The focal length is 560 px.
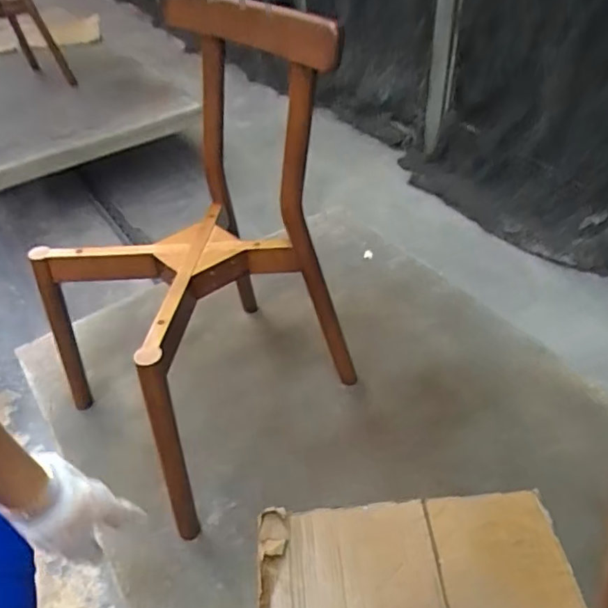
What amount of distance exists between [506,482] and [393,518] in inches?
9.89

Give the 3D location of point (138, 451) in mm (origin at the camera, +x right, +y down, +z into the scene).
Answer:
(-368, 327, 1230)

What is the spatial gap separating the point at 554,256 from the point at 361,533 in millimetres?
1537

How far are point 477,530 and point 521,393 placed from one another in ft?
1.087

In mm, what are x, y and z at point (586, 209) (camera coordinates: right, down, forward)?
(1027, -345, 2023)

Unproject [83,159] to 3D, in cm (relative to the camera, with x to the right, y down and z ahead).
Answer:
(-87.2, -57.2, 219.5)

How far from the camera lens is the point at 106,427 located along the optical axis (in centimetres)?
126.2

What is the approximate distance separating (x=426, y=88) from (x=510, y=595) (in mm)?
2081

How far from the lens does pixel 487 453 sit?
1136mm

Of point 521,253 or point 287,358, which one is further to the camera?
point 521,253

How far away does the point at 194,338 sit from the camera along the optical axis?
1.373 m

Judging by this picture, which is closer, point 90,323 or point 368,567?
point 368,567

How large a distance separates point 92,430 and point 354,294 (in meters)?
0.738

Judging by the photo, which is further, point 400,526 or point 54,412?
point 54,412

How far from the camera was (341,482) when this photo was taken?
108.4 centimetres

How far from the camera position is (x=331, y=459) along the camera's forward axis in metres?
1.105

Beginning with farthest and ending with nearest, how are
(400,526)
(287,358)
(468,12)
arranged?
(468,12)
(287,358)
(400,526)

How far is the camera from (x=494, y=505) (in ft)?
3.365

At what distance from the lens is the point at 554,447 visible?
112.1 cm

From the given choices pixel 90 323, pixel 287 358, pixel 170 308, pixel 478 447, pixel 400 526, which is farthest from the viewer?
pixel 90 323

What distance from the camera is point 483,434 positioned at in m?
1.159

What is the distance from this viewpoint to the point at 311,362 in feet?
4.172

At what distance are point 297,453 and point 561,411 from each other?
557 millimetres
